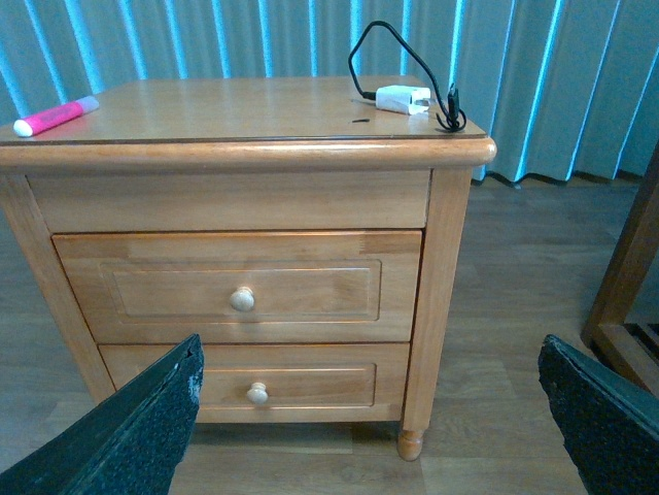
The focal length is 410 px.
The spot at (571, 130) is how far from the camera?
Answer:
144.3 cm
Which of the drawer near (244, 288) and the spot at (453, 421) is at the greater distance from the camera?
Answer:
the spot at (453, 421)
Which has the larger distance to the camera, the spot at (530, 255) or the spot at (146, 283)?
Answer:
the spot at (530, 255)
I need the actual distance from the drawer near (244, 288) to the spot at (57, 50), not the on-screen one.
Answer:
124.2 cm
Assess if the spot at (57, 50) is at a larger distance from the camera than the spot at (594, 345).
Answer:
yes
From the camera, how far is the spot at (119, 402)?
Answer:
7.4 cm
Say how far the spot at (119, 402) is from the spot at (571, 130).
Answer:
170.1 cm
